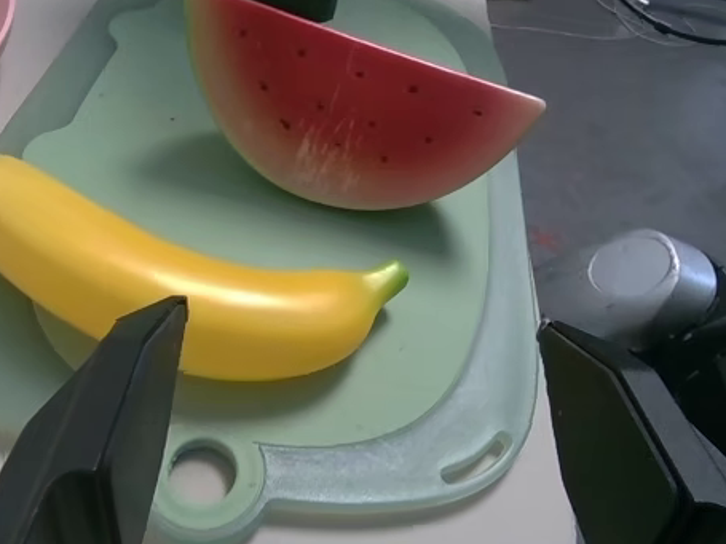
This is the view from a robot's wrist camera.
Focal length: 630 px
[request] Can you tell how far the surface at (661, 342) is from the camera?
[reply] The surface at (661, 342) is at a depth of 497 millimeters.
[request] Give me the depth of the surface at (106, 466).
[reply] From the lens, the surface at (106, 466) is about 76 millimeters away.
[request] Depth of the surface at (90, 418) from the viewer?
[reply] The range from the camera to the surface at (90, 418) is 82 millimeters.
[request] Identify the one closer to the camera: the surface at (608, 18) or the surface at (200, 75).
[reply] Checking the surface at (608, 18) against the surface at (200, 75), the one with less depth is the surface at (200, 75).
